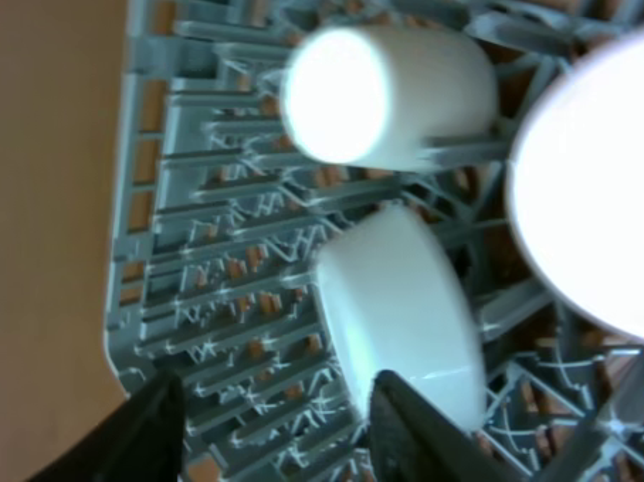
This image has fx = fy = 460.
Operator: Sideways and up-down adjustment to point the claw at the grey dish rack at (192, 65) in metres?
Robot: Move 0.074 m left and 0.032 m up to align with the grey dish rack.
Operator: In the left-right direction, how far is the white bowl at (395, 306) from the fingers in metres?
Robot: Approximately 0.050 m right.
Operator: Along the gripper's pointing direction, how far is the fingertip plane from the grey dish rack in metres?
Robot: Approx. 0.346 m.
